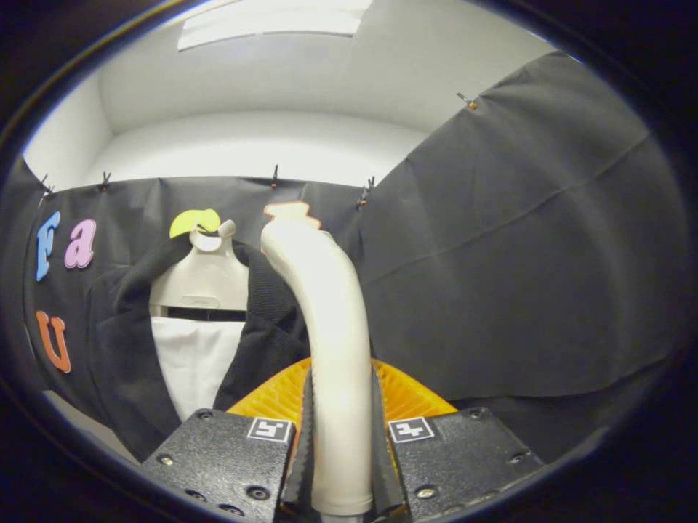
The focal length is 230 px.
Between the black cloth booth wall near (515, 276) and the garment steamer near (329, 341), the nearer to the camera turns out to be the garment steamer.
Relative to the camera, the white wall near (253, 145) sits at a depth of ninety-five centimetres.
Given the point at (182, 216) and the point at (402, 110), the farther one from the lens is the point at (402, 110).
